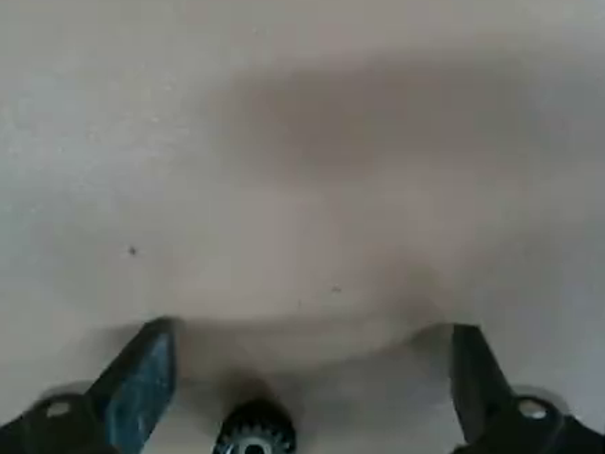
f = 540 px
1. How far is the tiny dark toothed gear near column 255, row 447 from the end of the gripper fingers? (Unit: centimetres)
I'd put it at 3.3 centimetres.
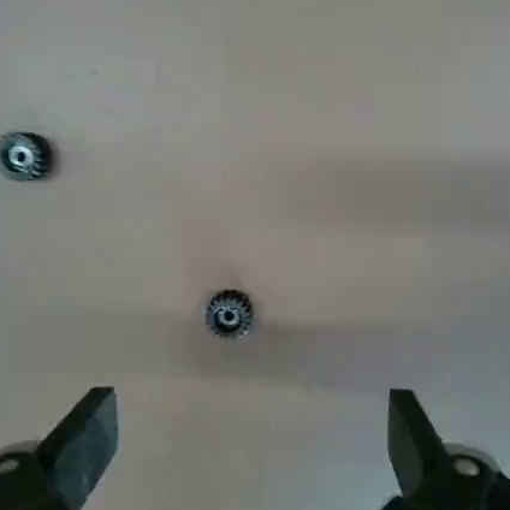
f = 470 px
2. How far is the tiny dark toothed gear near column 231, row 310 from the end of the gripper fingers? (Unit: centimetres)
I'd put it at 6.5 centimetres.
